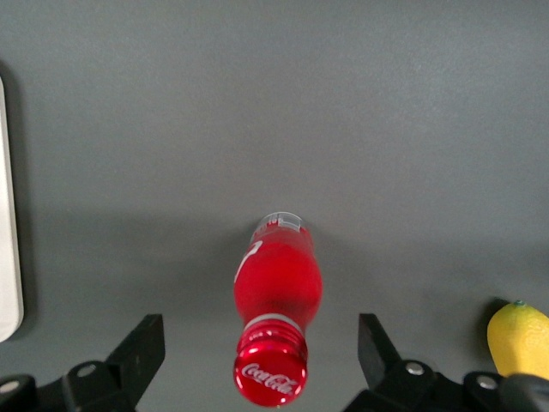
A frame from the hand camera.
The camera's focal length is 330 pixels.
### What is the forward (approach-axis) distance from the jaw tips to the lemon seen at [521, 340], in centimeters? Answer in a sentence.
Depth-wise, along the approach, the lemon seen at [521, 340] lies in front of the fingers by 9.9cm.

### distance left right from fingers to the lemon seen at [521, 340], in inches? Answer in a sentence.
The left-right offset of the lemon seen at [521, 340] with respect to the end effector is 8.0in right.

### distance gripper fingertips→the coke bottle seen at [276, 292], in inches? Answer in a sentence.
Right now, the coke bottle seen at [276, 292] is 0.6in from the gripper tips.

